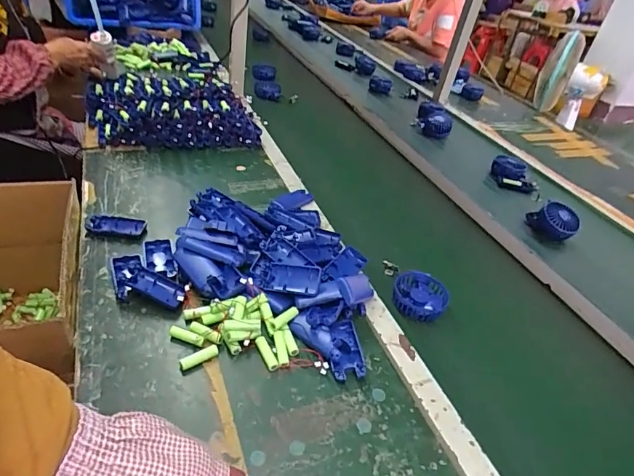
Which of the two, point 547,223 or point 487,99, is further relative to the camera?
point 487,99

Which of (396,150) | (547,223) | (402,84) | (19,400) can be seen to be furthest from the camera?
(402,84)

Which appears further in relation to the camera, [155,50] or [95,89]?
[155,50]

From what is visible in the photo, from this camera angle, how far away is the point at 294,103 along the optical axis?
141.1 cm

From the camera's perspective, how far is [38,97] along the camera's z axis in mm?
1142

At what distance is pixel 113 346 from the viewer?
574mm

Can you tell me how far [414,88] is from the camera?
5.651ft

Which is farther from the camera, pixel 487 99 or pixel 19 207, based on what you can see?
pixel 487 99

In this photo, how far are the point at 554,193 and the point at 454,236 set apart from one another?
1.149ft

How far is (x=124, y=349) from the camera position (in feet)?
1.869

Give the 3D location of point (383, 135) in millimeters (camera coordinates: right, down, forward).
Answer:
(199, -308, 1293)

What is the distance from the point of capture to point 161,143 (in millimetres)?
995

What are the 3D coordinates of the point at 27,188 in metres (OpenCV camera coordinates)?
(-0.502, -0.085, 0.748)

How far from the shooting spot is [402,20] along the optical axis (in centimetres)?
255.9

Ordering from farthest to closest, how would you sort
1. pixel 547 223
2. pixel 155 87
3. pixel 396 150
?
pixel 396 150
pixel 155 87
pixel 547 223

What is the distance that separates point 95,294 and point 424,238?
0.729 meters

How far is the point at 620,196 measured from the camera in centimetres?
123.1

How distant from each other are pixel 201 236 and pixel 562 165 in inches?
48.29

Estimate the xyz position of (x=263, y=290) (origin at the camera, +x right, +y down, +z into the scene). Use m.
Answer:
(-0.080, 0.079, 0.647)

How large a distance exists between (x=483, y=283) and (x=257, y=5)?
2.270 metres

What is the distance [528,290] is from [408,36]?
190.4 cm

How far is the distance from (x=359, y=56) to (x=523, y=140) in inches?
32.52

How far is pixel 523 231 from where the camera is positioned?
3.291ft
